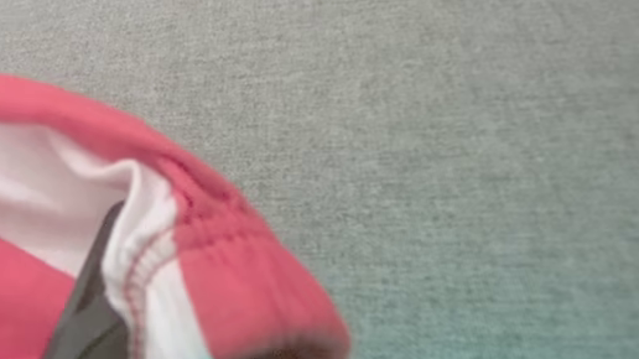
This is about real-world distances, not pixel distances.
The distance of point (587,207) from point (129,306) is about 96 mm.
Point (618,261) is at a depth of 127 mm.
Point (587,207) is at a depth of 135 mm.
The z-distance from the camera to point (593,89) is 156 mm.
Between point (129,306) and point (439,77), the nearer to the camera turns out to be point (129,306).
